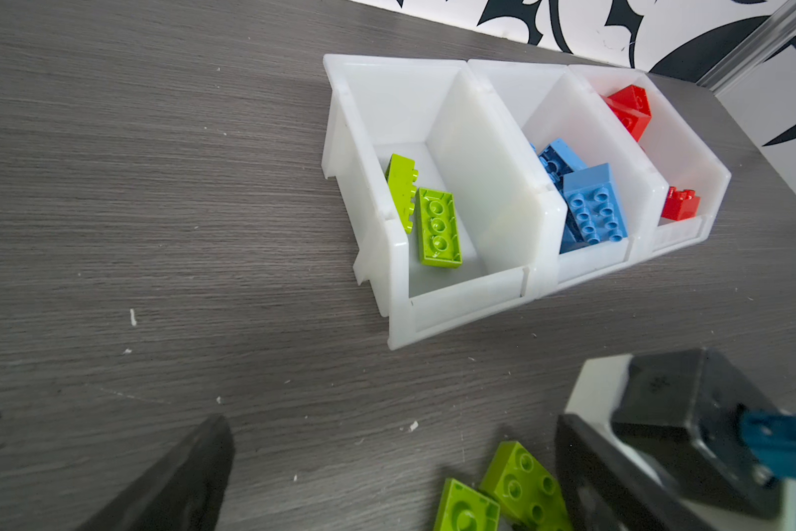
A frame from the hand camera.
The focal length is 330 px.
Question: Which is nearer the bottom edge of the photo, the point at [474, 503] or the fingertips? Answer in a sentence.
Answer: The point at [474, 503] is closer to the bottom edge than the fingertips.

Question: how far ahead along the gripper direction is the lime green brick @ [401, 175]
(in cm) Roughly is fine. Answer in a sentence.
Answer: Ignoring sideways offset, the lime green brick @ [401, 175] is ahead of the fingertips along the gripper's axis by 19 cm.

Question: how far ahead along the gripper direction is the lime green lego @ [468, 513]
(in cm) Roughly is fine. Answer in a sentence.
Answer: Ignoring sideways offset, the lime green lego @ [468, 513] is ahead of the fingertips along the gripper's axis by 4 cm.

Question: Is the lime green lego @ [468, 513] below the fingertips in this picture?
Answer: Yes.

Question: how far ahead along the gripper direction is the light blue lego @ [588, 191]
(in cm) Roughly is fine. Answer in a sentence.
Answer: Ignoring sideways offset, the light blue lego @ [588, 191] is ahead of the fingertips along the gripper's axis by 18 cm.

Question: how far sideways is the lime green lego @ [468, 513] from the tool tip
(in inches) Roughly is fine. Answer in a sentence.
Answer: The lateral move that lines the hand up with the lime green lego @ [468, 513] is 2 in to the right.

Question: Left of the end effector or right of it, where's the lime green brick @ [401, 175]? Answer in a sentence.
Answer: Measured against the claw, the lime green brick @ [401, 175] lies right.

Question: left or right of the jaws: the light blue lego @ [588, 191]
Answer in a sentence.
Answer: To line up with the light blue lego @ [588, 191], the gripper must shift right.

